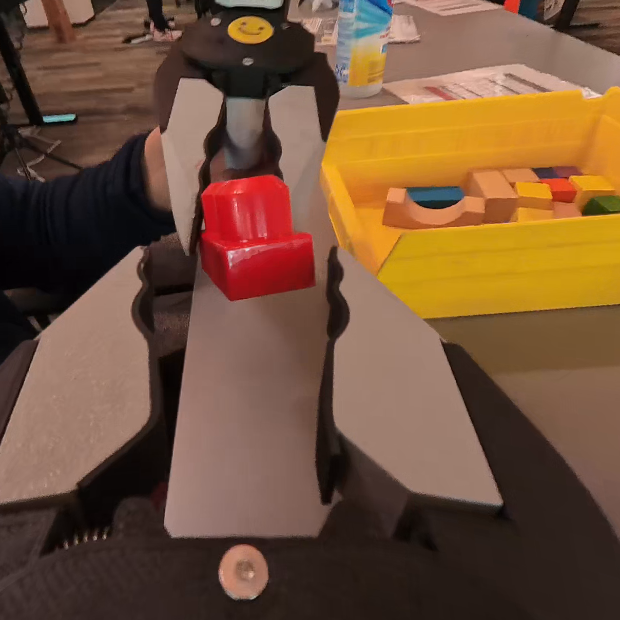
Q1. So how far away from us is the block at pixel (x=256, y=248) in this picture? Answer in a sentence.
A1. The range from the camera to the block at pixel (x=256, y=248) is 0.133 metres.

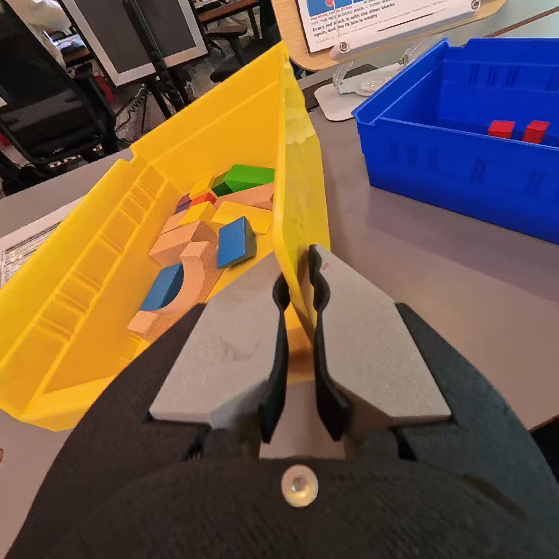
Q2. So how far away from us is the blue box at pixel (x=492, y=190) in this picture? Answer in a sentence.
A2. The range from the camera to the blue box at pixel (x=492, y=190) is 0.281 metres.

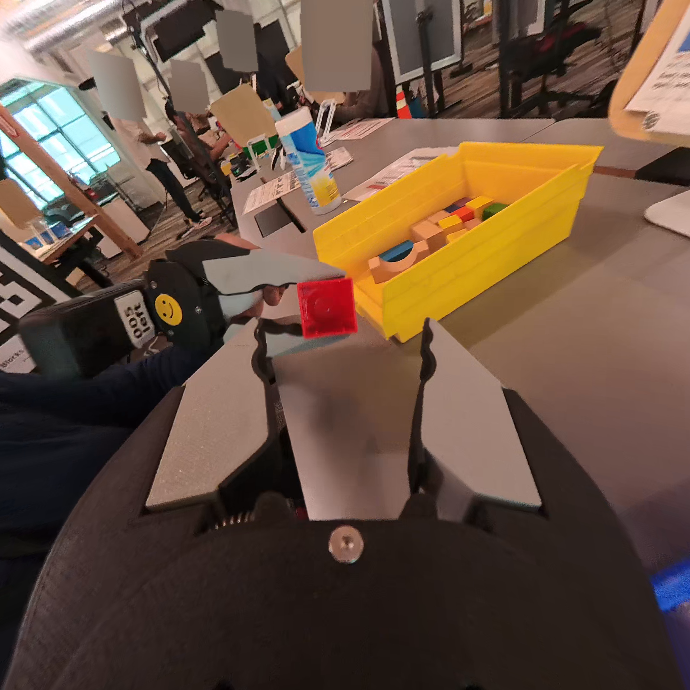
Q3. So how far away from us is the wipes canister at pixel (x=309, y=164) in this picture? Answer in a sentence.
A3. The range from the camera to the wipes canister at pixel (x=309, y=164) is 0.681 metres.

